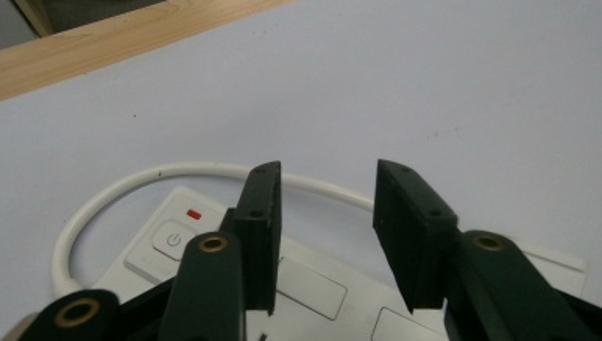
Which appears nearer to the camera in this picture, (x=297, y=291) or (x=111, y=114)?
(x=297, y=291)

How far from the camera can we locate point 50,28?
1.21 metres

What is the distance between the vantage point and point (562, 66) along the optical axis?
253 millimetres

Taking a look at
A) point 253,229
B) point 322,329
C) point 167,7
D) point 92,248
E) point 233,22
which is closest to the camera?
point 253,229

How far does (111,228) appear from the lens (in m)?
0.17

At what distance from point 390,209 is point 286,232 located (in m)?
0.09

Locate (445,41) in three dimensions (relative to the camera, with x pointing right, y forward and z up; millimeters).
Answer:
(113, 266, 101)

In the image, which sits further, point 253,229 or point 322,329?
point 322,329

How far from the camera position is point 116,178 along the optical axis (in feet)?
0.62

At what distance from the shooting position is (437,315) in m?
0.13

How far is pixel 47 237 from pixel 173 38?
0.639ft

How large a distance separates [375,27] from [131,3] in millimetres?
1422

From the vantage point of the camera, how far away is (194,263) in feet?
0.21

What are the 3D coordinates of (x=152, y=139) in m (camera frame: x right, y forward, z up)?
(-0.092, 0.205, 0.019)

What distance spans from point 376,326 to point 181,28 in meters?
0.29

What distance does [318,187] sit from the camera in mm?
167

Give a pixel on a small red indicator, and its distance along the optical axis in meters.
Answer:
[195,215], 0.150 meters

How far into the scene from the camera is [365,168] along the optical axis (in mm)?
198
